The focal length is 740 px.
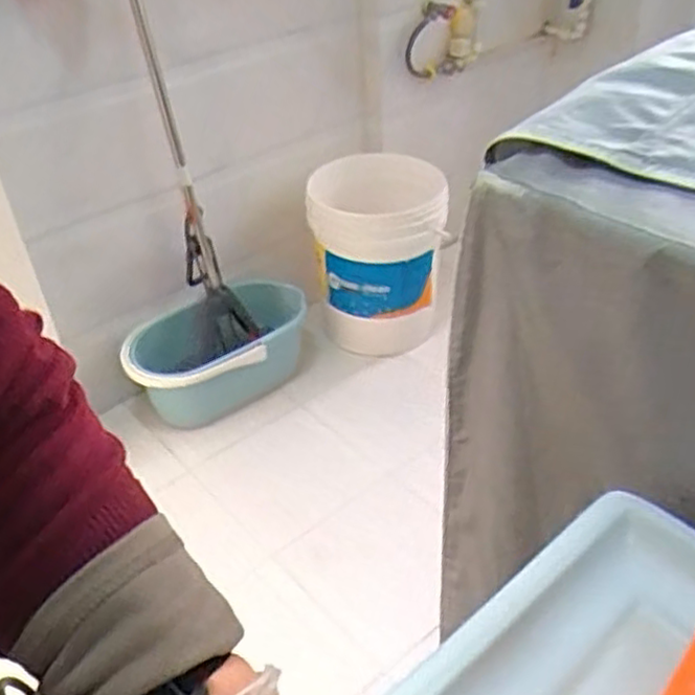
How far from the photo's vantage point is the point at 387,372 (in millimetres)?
1789

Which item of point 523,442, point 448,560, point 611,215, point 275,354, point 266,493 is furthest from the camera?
point 275,354

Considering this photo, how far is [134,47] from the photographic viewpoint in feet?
4.562

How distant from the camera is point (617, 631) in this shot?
0.406m

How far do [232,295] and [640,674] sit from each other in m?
1.413

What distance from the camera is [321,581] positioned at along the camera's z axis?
4.418 feet

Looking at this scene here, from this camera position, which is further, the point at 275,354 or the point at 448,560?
the point at 275,354

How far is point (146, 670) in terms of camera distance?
30.2cm

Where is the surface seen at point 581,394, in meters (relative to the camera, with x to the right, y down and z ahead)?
(0.165, 0.033, 0.519)

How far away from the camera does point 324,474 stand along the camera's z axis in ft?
5.111

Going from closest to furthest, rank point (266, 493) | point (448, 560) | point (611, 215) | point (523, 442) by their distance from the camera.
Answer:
1. point (611, 215)
2. point (523, 442)
3. point (448, 560)
4. point (266, 493)

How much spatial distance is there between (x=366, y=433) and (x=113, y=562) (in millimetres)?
1297

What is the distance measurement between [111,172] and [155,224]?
0.133m

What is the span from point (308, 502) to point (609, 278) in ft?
3.742

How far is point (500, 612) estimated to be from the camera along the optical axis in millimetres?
401

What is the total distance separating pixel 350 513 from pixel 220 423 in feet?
1.436

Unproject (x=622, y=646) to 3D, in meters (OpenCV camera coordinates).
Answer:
(0.150, 0.163, 0.401)

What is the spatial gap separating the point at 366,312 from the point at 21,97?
0.852 metres

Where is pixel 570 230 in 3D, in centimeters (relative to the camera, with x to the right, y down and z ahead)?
(14.0, -7.3, 46.0)

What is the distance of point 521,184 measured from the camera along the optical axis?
0.491 metres

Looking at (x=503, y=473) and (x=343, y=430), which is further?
(x=343, y=430)

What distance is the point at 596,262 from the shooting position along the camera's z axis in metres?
0.458

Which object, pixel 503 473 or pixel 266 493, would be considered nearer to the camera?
pixel 503 473
